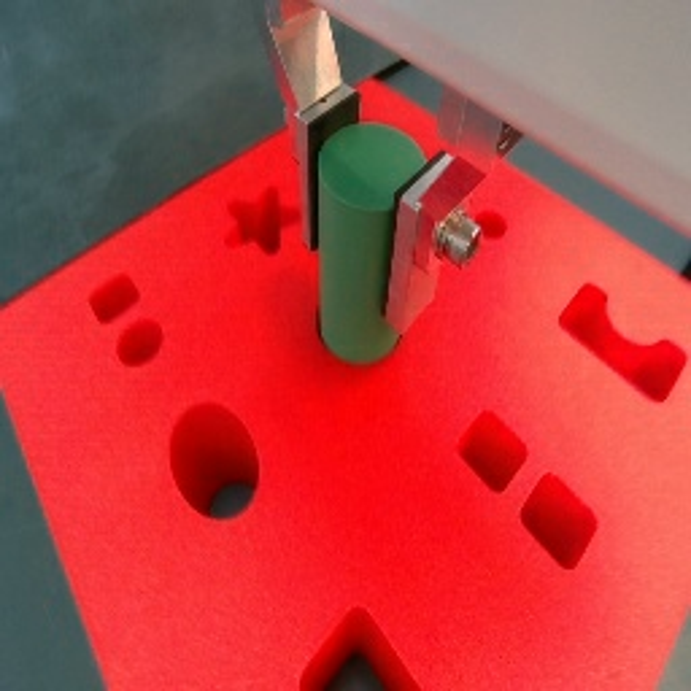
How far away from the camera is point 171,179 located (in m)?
0.290

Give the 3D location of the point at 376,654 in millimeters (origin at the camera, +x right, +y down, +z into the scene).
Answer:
(12, 71, 130)

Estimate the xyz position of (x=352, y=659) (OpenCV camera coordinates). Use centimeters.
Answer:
(0.5, 8.1, 14.5)

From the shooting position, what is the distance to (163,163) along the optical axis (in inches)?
11.32

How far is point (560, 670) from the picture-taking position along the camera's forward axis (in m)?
0.110

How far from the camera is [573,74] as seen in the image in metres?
0.062

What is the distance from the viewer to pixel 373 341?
14.9 cm

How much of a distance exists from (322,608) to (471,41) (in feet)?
0.357

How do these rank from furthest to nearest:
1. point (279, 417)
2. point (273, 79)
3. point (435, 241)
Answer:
point (273, 79), point (279, 417), point (435, 241)

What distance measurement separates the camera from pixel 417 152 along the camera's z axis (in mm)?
129

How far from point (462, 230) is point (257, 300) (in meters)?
0.095

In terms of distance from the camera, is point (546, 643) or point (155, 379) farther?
point (155, 379)

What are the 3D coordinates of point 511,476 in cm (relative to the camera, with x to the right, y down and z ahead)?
(6.2, 3.4, 14.9)

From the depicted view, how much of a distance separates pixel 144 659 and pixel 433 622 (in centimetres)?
7.9

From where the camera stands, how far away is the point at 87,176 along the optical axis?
266 millimetres

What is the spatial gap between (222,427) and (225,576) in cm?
4.7

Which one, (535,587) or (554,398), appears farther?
(554,398)

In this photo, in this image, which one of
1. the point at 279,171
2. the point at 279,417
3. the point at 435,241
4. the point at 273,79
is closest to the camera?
the point at 435,241

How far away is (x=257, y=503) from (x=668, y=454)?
0.444 ft

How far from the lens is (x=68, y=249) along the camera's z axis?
262 mm

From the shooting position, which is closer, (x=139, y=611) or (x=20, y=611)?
(x=139, y=611)

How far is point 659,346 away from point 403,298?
4.42 inches

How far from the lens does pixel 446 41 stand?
0.235 feet
